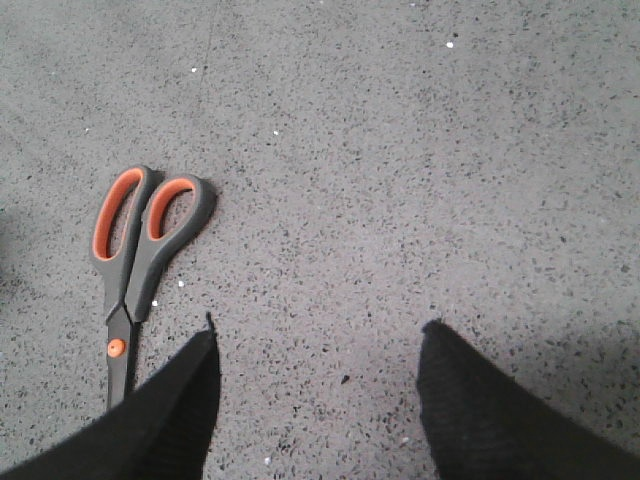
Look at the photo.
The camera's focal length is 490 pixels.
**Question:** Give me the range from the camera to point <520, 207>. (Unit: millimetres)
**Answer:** Looks like 243 millimetres.

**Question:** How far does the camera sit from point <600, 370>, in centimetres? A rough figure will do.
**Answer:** It's about 20 centimetres away.

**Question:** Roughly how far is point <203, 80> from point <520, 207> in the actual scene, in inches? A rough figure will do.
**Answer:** Looks like 10 inches.

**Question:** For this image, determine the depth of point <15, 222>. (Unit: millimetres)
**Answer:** The depth is 356 millimetres.

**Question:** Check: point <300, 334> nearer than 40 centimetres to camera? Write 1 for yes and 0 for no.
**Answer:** 1

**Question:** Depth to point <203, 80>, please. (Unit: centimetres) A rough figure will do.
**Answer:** 37 centimetres.

